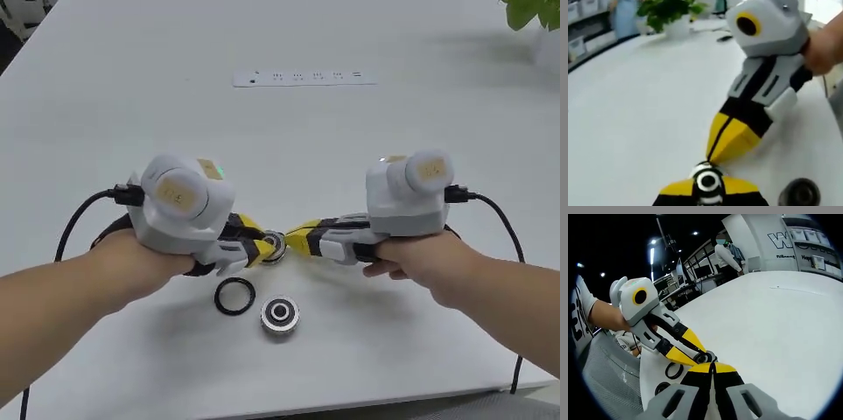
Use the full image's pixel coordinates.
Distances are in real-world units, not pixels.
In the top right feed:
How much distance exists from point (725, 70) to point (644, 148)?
0.247 meters

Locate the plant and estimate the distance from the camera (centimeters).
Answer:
[670,8], 59.2 centimeters

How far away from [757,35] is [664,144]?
0.163 m

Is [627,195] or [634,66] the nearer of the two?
[627,195]

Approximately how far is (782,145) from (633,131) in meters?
0.208

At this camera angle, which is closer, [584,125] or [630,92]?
[584,125]

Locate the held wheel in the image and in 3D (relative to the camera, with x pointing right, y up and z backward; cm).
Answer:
(708, 181), at (0.2, -6.8, -11.7)

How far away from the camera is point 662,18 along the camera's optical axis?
61.7 centimetres

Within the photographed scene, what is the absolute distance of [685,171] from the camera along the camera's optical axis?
14.6cm

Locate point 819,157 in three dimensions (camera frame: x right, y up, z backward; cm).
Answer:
(14.2, -6.6, -13.6)

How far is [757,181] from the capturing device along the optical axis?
5.07 inches

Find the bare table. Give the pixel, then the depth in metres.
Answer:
(605,135), 0.195 metres

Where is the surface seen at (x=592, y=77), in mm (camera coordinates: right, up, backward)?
(-426, 103, -438)

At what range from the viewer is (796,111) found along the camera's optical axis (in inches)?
8.22

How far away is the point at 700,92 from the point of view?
269 millimetres

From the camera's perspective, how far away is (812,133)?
0.551 ft

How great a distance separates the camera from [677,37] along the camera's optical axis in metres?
0.714

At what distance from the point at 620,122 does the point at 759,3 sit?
0.822ft

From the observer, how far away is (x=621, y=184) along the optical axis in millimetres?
130

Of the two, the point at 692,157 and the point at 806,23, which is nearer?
the point at 692,157
